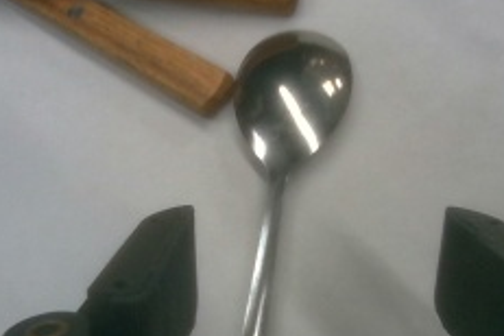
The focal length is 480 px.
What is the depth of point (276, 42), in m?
0.157
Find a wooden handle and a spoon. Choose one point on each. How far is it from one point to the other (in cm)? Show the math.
Wooden handle: pixel (188, 79), depth ≈ 14.8 cm
Spoon: pixel (295, 70), depth ≈ 15.2 cm
Offset in the image plane ≈ 3.4 cm
Depth offset = 15.2 - 14.8 = 0.4 cm
Distance = √(offset in the image plane² + depth offset²) = √(3.4² + 0.4²) = 3.4 cm
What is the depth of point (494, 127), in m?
0.144
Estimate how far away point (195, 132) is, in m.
0.155
